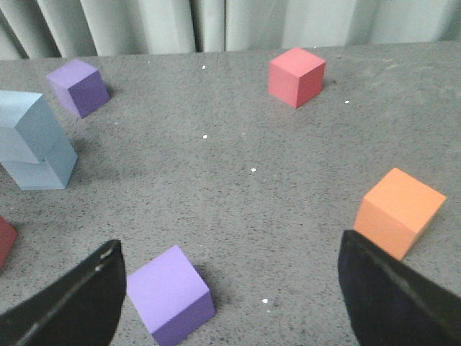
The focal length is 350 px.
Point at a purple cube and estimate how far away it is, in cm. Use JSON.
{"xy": [171, 294], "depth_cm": 31.8}
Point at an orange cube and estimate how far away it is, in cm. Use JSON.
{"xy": [398, 210], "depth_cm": 35.9}
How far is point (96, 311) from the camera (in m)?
0.092
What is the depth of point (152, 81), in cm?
63.8
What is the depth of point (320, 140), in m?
0.517
